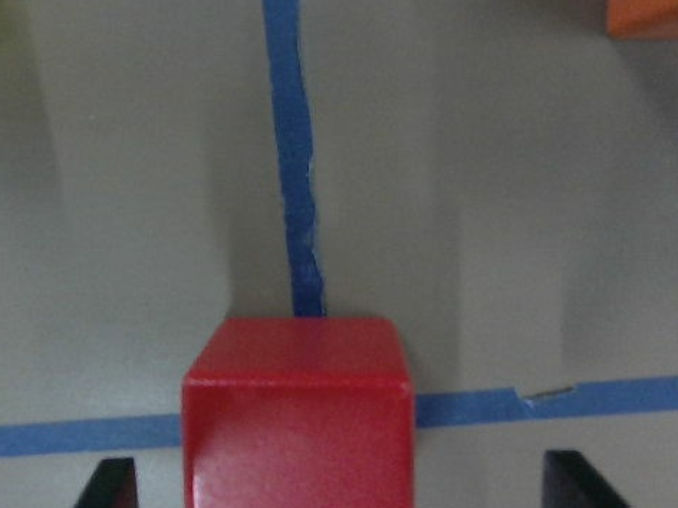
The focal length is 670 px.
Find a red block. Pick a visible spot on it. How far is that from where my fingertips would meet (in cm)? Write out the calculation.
Where the fingertips would meet: at (335, 468), depth ≈ 16.0 cm
Red block: at (298, 414), depth ≈ 14.0 cm
Ahead = object depth - fingertip depth = 14.0 - 16.0 = -2.0 cm
Right of the fingertips ≈ -0.9 cm
Down from the fingertips ≈ -1.9 cm
Straight-line distance = √(ahead² + right² + down²) = √((-2.0)² + (-0.9)² + (-1.9)²) = 2.9 cm
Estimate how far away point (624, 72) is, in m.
0.17
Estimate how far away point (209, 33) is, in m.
0.18
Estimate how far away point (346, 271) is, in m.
0.18
